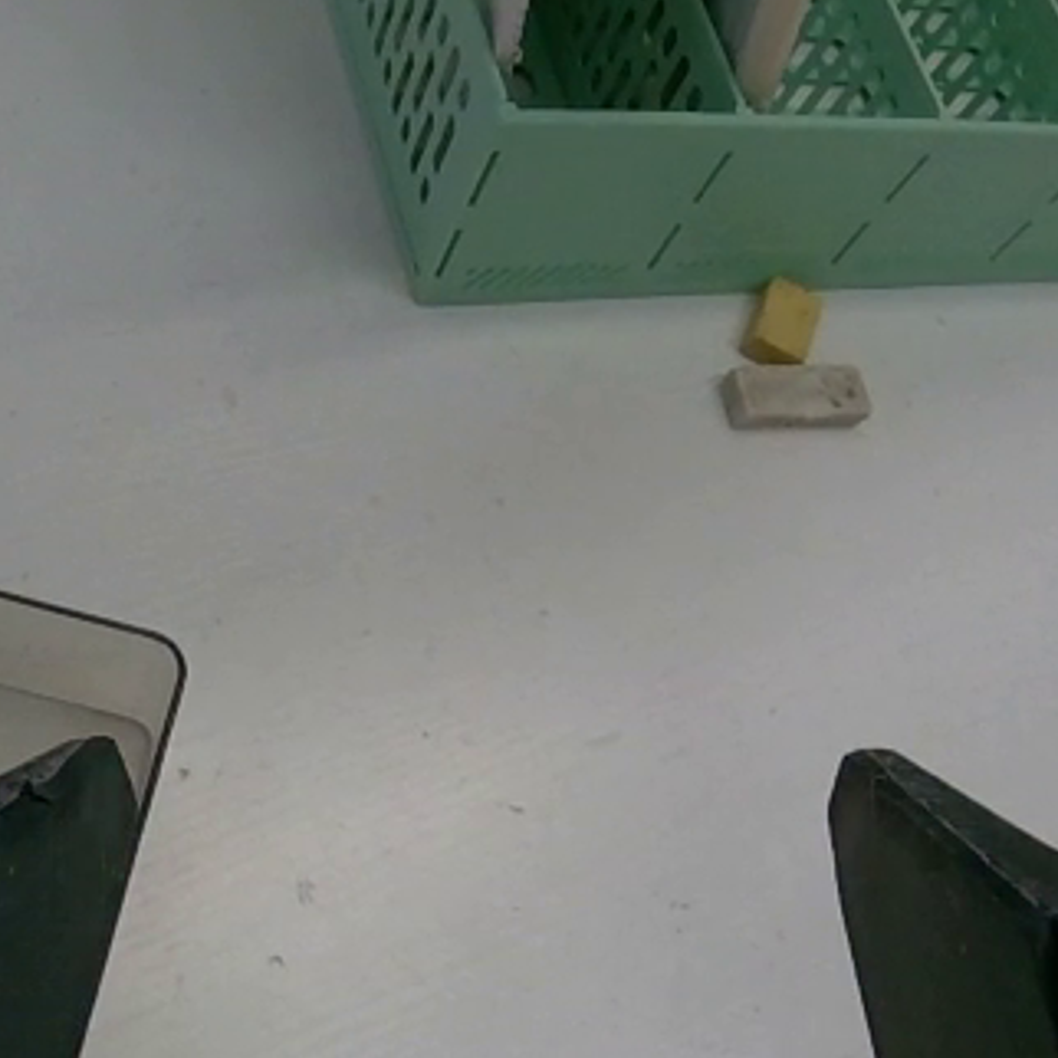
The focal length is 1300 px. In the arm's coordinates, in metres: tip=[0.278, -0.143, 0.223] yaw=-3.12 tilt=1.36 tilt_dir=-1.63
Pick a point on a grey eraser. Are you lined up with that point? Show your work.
Grey eraser: pixel (796, 399)
Spot straight below the gripper: (213, 1039)
Gap right in the image ≈ 0.178 m
Gap up in the image ≈ 0.225 m
Image right, in the arm's axes = (cos(yaw), sin(yaw)) = (cos(-3.12), sin(-3.12)) = (-1.000, -0.022)
Image up, in the arm's axes = (-sin(yaw), cos(yaw)) = (0.022, -1.000)
Move = gap right × image right + gap up × image up = 0.178 × (-1.000, -0.022) + 0.225 × (0.022, -1.000) = (-0.173, -0.229) m
New position = tip + move = (0.278, -0.143) + (-0.173, -0.229) = (0.105, -0.372) m
Length of the move = √((-0.173)² + (-0.229)²) = 0.287 m
Lined up (within 0.02 m)? 0.287 ≥ 0.02, so no
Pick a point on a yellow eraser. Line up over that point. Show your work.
Yellow eraser: pixel (783, 320)
Spot straight below the gripper: (213, 1039)
Gap right in the image ≈ 0.174 m
Gap up in the image ≈ 0.257 m
Image right, in the arm's axes = (cos(yaw), sin(yaw)) = (cos(-3.12), sin(-3.12)) = (-1.000, -0.022)
Image up, in the arm's axes = (-sin(yaw), cos(yaw)) = (0.022, -1.000)
Move = gap right × image right + gap up × image up = 0.174 × (-1.000, -0.022) + 0.257 × (0.022, -1.000) = (-0.168, -0.261) m
New position = tip + move = (0.278, -0.143) + (-0.168, -0.261) = (0.110, -0.404) m
Length of the move = √((-0.168)² + (-0.261)²) = 0.310 m
Lined up before moving (within 0.02 m)? 0.310 ≥ 0.02, so no
